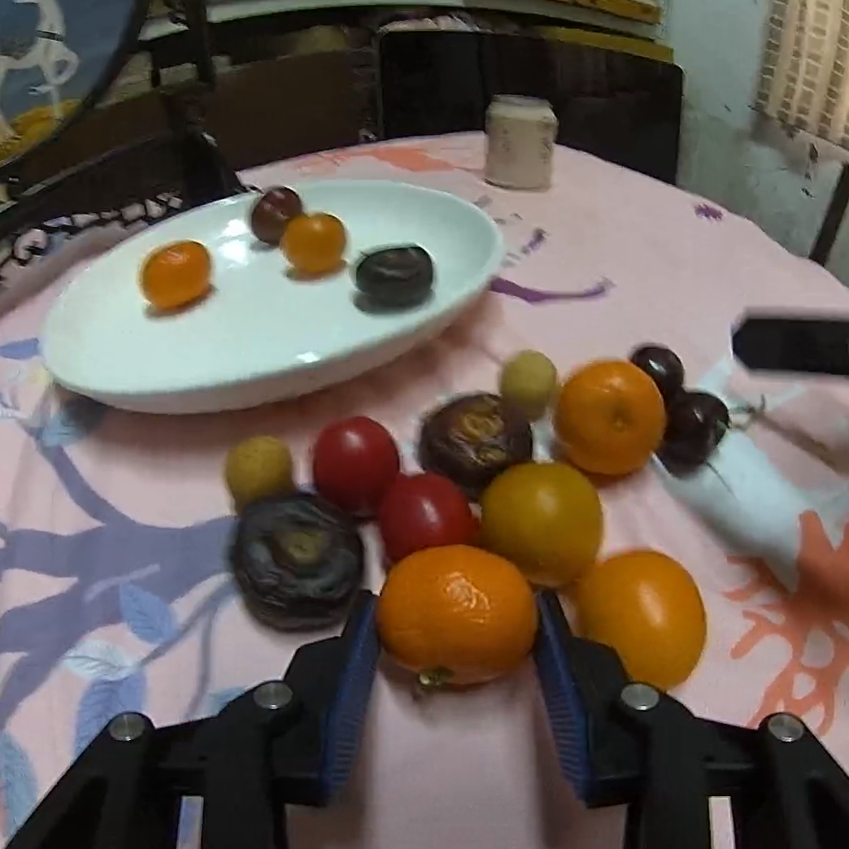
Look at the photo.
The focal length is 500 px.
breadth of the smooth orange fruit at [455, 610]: 3.7cm.
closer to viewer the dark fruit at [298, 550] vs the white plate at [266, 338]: The dark fruit.
